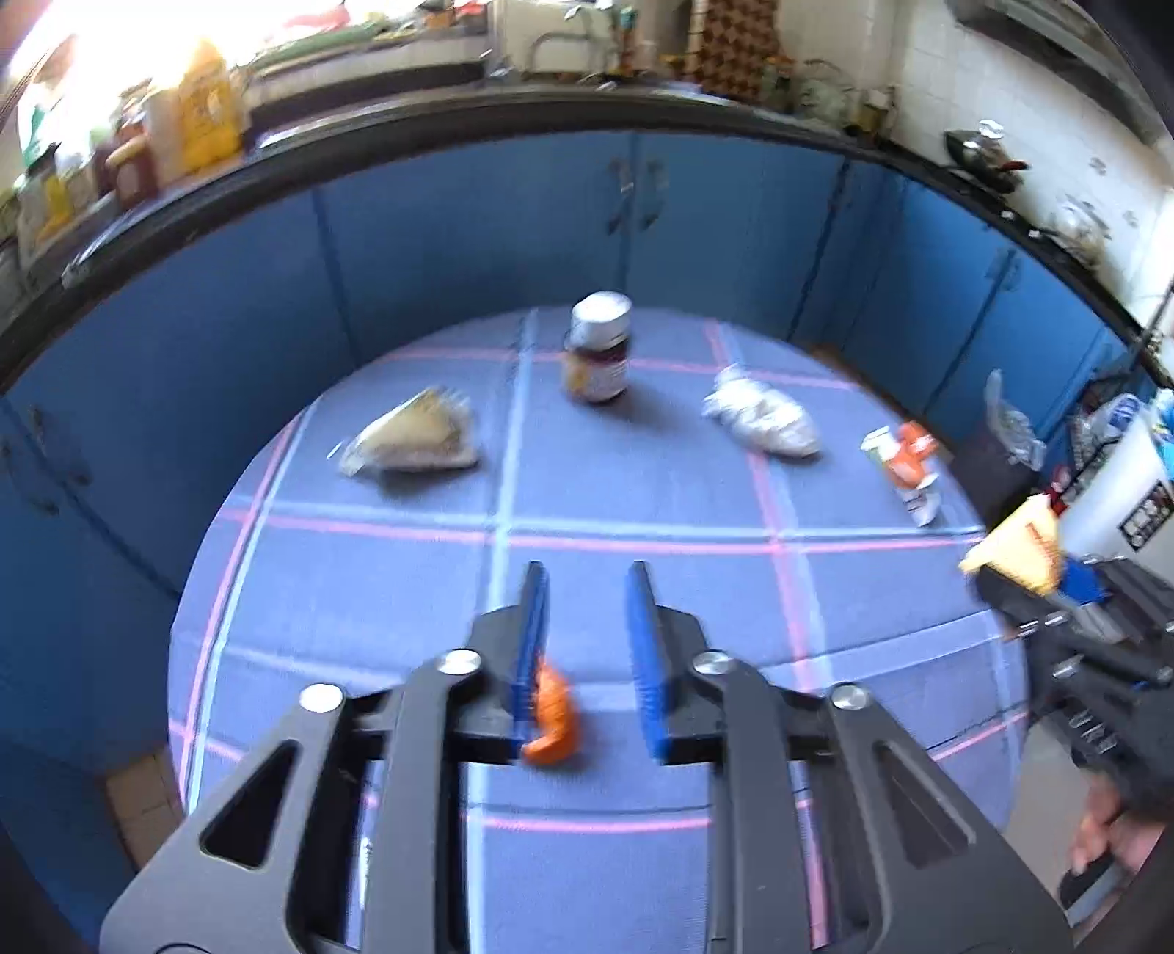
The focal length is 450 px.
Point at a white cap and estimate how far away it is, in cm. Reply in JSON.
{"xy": [601, 316], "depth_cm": 26.8}
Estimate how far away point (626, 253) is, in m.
0.577
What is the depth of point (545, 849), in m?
0.147
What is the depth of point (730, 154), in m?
0.550
